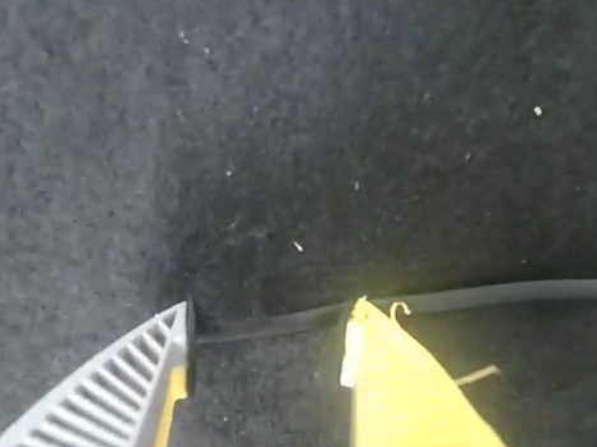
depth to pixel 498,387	5.1 in
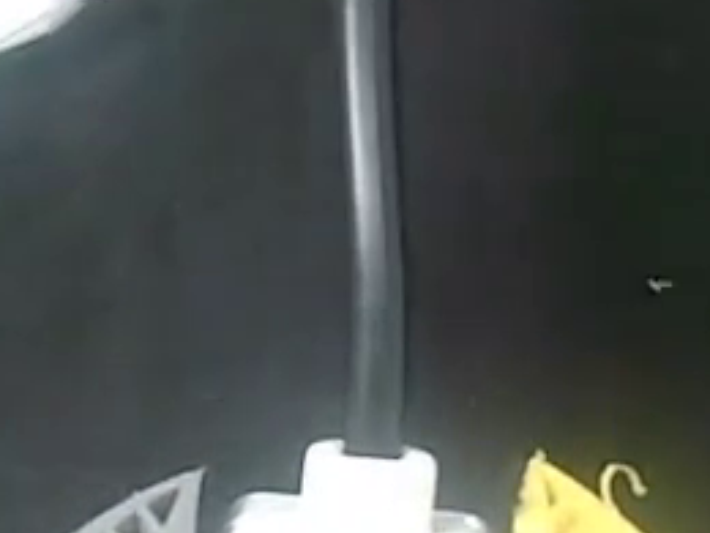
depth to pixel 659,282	6.7 in
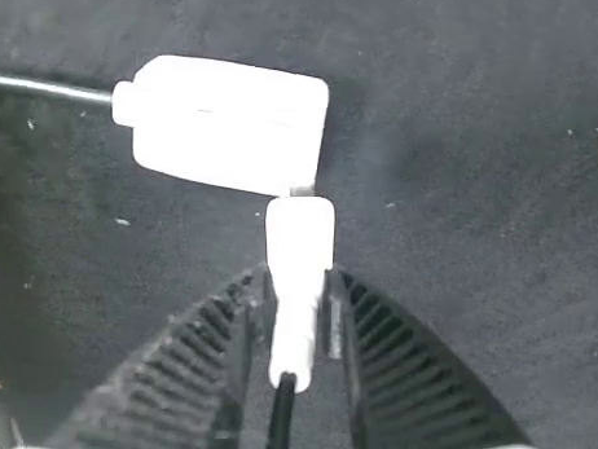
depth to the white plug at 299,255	5.4 in
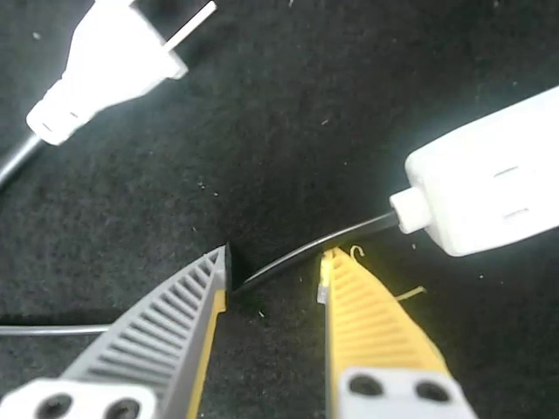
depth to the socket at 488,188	3.6 in
